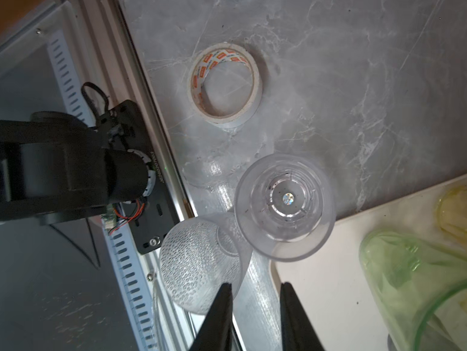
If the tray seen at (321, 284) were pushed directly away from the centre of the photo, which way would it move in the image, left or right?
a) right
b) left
a
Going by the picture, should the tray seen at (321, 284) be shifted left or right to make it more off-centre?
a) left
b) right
b
